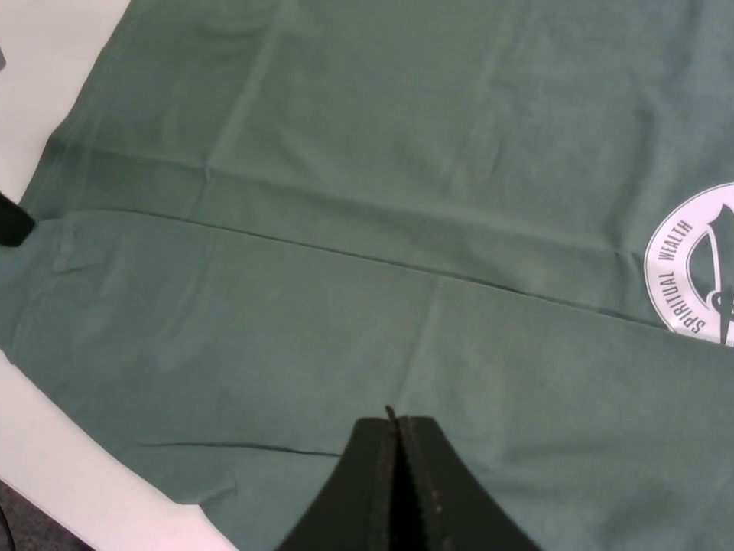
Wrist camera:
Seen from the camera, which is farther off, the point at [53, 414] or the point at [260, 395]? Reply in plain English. The point at [53, 414] is deeper.
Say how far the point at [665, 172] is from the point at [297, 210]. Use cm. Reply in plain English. Around 20.3cm, point to point.
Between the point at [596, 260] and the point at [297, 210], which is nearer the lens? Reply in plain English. The point at [596, 260], by the look of it.
